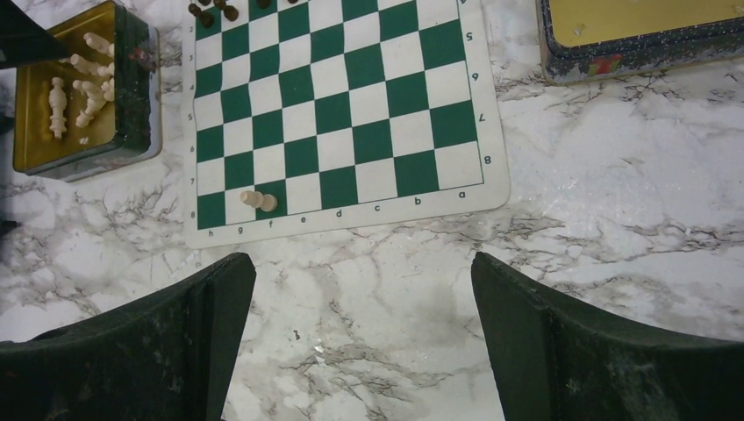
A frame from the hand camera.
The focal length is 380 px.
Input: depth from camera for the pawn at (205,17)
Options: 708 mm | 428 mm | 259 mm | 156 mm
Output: 428 mm
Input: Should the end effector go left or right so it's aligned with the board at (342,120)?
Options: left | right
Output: left
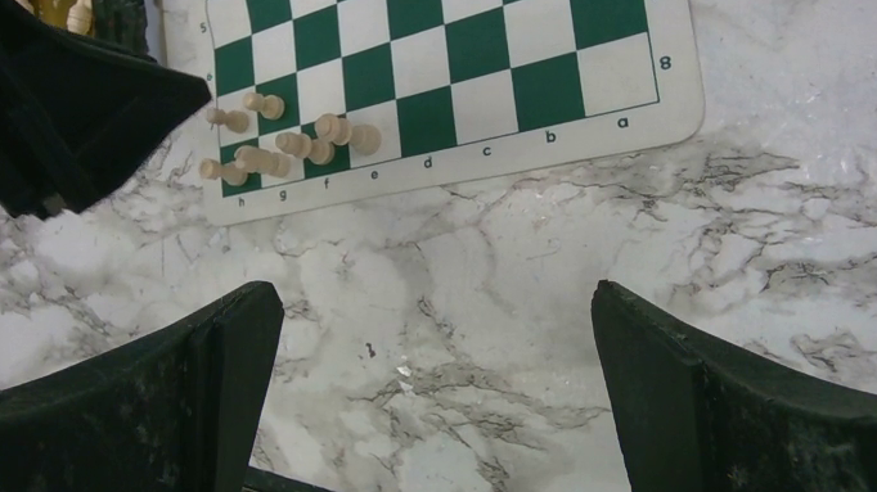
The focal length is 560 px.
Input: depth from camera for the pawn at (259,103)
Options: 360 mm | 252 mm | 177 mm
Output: 360 mm
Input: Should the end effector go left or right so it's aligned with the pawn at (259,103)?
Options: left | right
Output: left
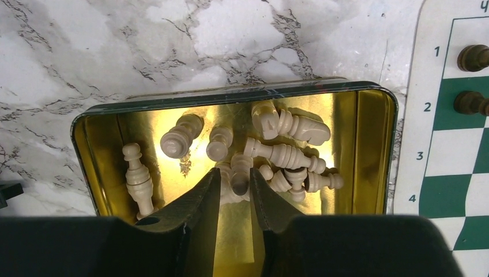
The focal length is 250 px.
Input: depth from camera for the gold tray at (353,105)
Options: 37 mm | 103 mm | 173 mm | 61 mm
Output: 173 mm
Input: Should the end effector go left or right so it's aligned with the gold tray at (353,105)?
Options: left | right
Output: right
